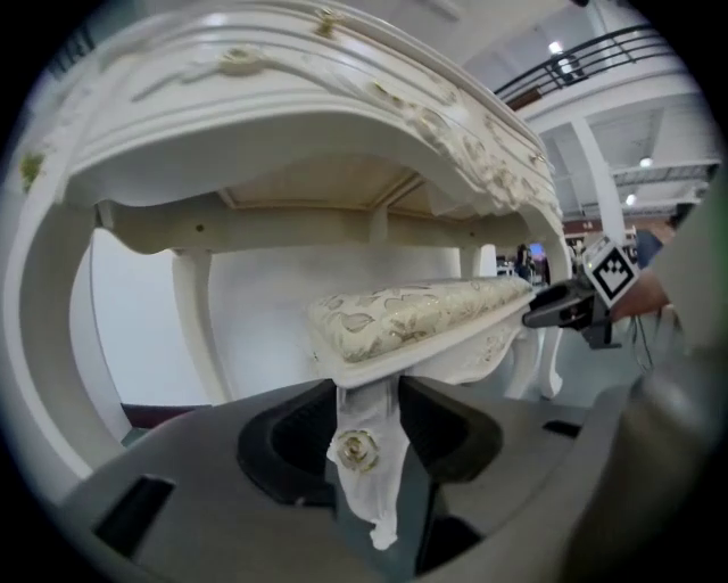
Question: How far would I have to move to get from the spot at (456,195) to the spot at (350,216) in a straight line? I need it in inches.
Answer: 12.5 in

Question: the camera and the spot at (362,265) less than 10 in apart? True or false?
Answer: false

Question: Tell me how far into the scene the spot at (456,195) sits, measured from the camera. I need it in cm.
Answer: 14.7 cm

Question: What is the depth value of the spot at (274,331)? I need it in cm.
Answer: 44.9 cm

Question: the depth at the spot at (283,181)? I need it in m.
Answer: 0.246 m

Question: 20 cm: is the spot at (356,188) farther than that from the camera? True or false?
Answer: true

